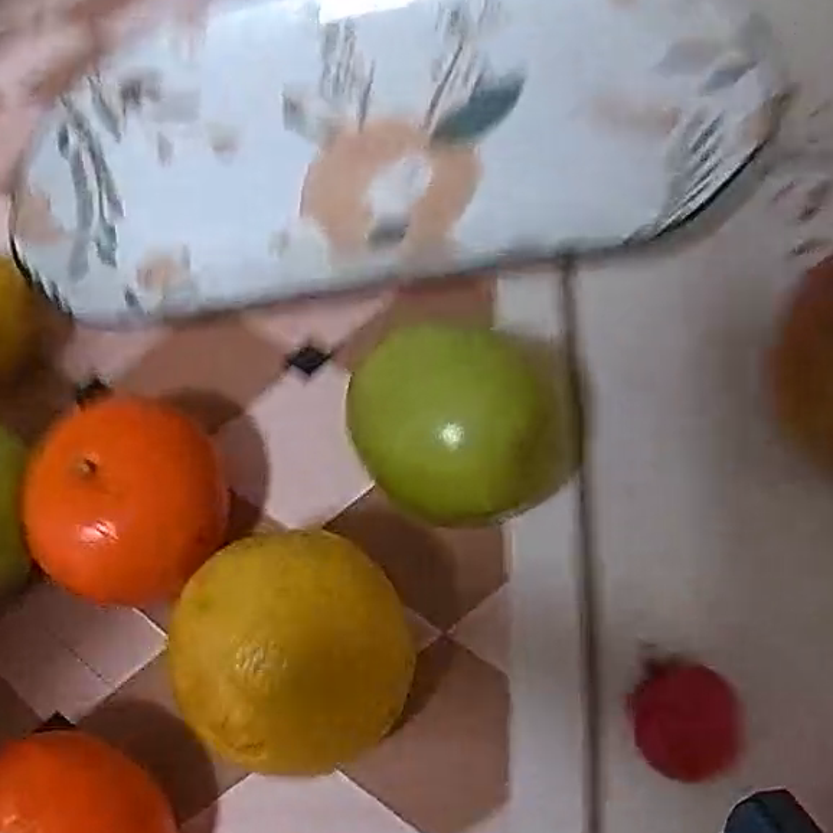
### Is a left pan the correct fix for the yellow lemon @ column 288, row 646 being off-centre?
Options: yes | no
yes

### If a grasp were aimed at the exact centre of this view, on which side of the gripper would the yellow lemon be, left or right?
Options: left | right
left

